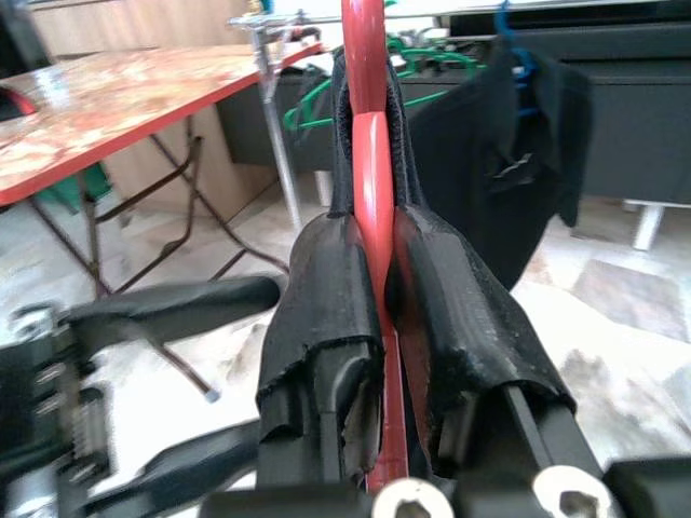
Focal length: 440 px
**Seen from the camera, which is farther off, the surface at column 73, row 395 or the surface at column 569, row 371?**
The surface at column 569, row 371.

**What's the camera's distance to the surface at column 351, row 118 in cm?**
~10.0 centimeters.

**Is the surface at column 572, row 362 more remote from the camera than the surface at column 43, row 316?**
Yes.

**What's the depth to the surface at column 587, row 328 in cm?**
~114.1 centimeters.

